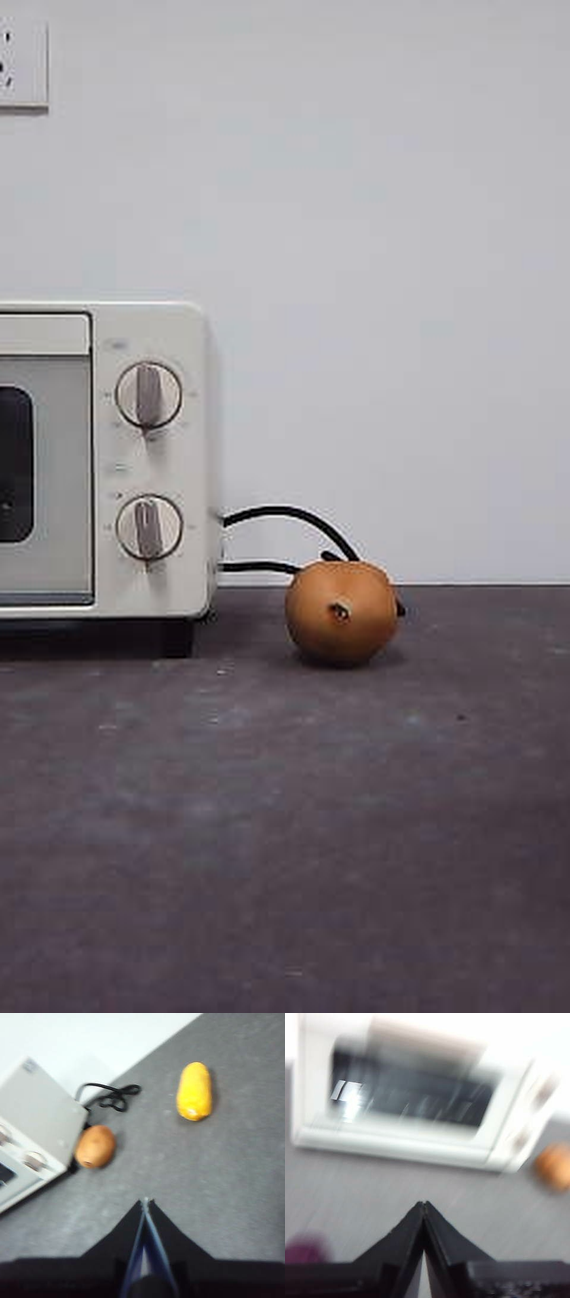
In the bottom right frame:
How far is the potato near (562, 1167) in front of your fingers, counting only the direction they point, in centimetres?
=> 31.3
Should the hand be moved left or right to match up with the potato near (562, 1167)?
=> right
